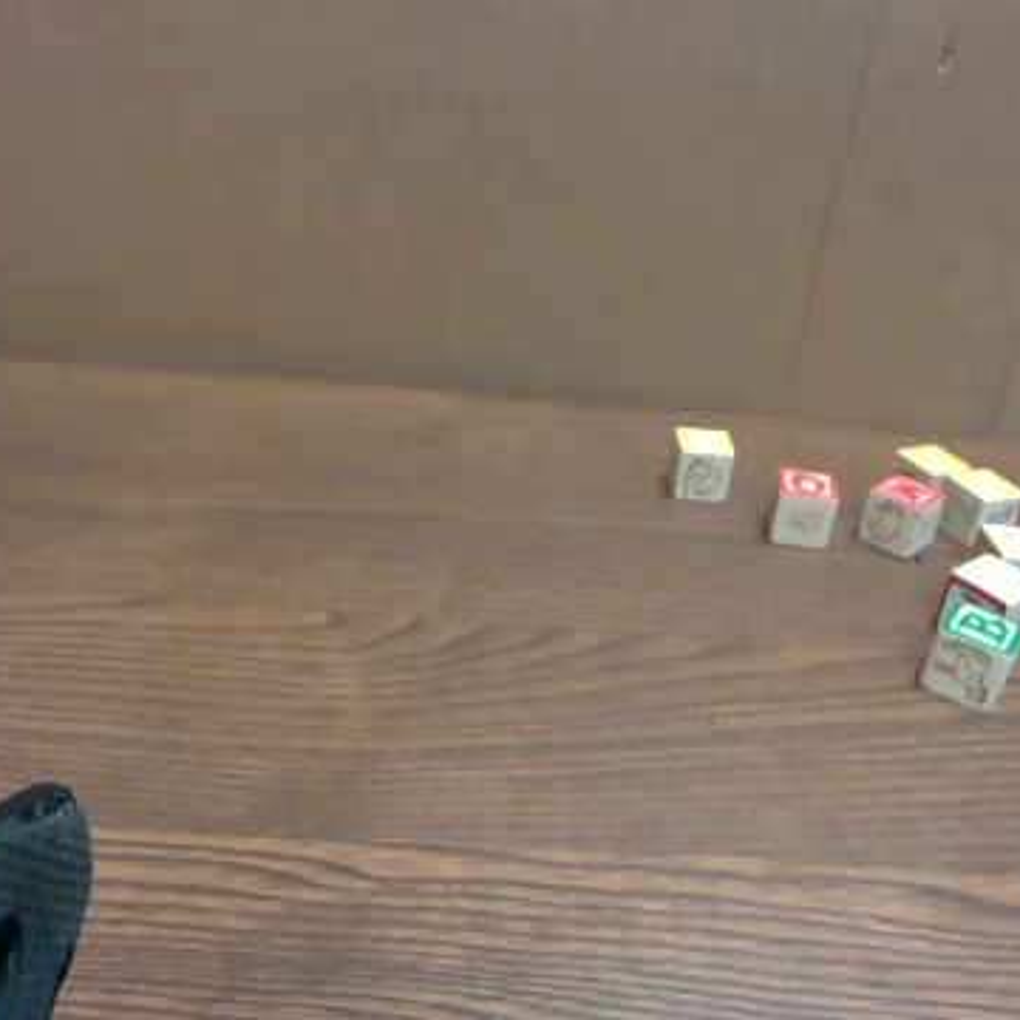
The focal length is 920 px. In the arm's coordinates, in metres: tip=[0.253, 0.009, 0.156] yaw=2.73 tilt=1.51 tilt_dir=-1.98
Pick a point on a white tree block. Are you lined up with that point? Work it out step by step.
White tree block: pixel (706, 451)
Where the gripper would land if lowered straight down: below the image
Gap right in the image ≈ 0.092 m
Gap up in the image ≈ 0.381 m
Image right, in the arm's axes = (cos(yaw), sin(yaw)) = (cos(2.73), sin(2.73)) = (-0.916, 0.400)
Image up, in the arm's axes = (-sin(yaw), cos(yaw)) = (-0.400, -0.916)
Move = gap right × image right + gap up × image up = 0.092 × (-0.916, 0.400) + 0.381 × (-0.400, -0.916) = (-0.237, -0.312) m
Goal = tip + move = (0.253, 0.009) + (-0.237, -0.312) = (0.016, -0.303) m
Length of the move = √((-0.237)² + (-0.312)²) = 0.392 m
Lined up (within 0.02 m)? 0.392 ≥ 0.02, so no
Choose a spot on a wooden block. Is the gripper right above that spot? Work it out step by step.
Wooden block: pixel (902, 511)
Where the gripper would land if lowered straight down: below the image
Gap right in the image ≈ 0.188 m
Gap up in the image ≈ 0.341 m
Image right, in the arm's axes = (cos(yaw), sin(yaw)) = (cos(2.73), sin(2.73)) = (-0.916, 0.400)
Image up, in the arm's axes = (-sin(yaw), cos(yaw)) = (-0.400, -0.916)
Move = gap right × image right + gap up × image up = 0.188 × (-0.916, 0.400) + 0.341 × (-0.400, -0.916) = (-0.309, -0.237) m
Goal = tip + move = (0.253, 0.009) + (-0.309, -0.237) = (-0.056, -0.228) m
Length of the move = √((-0.309)² + (-0.237)²) = 0.389 m
Lined up (within 0.02 m)? 0.389 ≥ 0.02, so no
